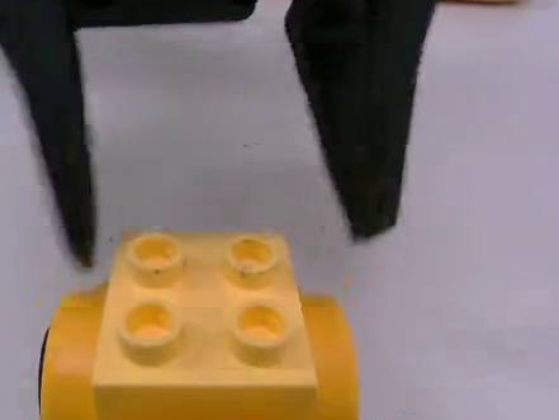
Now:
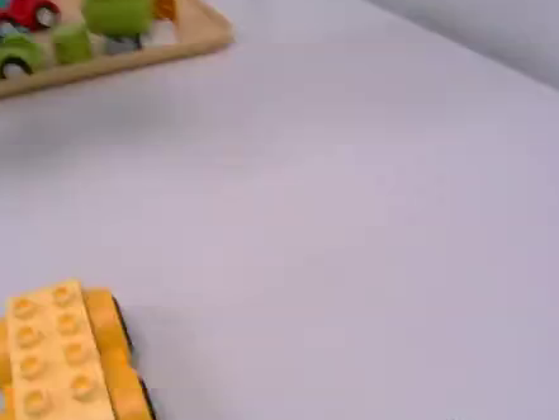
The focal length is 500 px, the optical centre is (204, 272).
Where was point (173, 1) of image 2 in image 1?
out of view
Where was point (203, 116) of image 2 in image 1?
[492, 81]
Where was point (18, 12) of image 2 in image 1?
out of view
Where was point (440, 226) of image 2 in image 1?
out of view
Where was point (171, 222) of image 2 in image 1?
[448, 230]
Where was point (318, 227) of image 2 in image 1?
out of view
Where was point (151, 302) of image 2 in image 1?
[410, 379]
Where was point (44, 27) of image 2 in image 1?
out of view
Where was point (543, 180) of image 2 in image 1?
out of view
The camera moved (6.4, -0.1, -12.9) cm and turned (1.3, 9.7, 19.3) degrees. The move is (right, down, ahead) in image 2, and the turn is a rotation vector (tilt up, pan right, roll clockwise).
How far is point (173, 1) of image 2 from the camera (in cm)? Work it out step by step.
Match in image 1: out of view, so can't triangulate
Depth by eye ≈ 52.2 cm
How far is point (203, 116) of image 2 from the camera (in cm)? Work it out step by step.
Match in image 1: (492, 81)
Lens distortion: small
With the camera's turn undone = (492, 81) rotated by (-1.3, -9.7, -19.3) degrees = (319, 41)
Shift in x = 319 − 203 = 116 px
Pixels from centre = 319 − 204 = 115 px
Depth = (focal length × move right − pixels from centre × move ahead) / shift = (500 × 6.4 − 115 × (-12.9)) / 116 = (3200 − (-1483.5)) / 116 = 4683.5 / 116 = 40.4 cm
